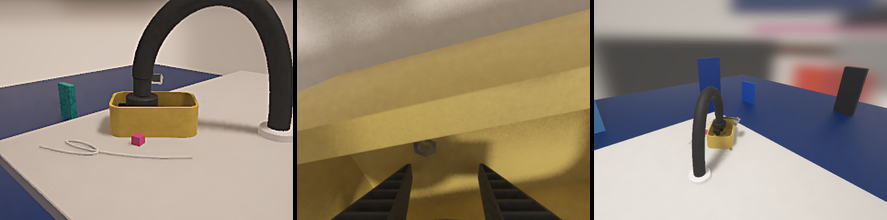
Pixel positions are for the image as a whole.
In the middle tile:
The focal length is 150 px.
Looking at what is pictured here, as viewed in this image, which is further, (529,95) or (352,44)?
(352,44)

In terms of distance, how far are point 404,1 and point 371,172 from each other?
0.130 metres

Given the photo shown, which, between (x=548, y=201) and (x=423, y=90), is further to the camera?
(x=548, y=201)

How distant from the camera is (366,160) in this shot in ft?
0.417

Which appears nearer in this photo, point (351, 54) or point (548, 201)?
point (351, 54)

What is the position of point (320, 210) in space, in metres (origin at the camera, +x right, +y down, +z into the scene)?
(-0.074, 0.060, 0.093)

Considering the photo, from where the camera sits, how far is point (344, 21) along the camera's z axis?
0.276ft

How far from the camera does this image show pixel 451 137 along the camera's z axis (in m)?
0.115

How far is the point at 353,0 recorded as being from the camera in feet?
0.262

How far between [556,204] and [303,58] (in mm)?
207

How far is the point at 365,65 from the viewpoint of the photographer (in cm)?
9.5

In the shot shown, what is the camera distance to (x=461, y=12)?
8.2cm

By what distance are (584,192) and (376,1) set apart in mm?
199

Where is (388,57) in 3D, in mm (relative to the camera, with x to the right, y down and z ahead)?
(-33, -31, 93)

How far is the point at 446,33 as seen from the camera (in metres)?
0.086

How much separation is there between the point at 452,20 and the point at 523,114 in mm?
78

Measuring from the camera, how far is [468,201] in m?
0.142
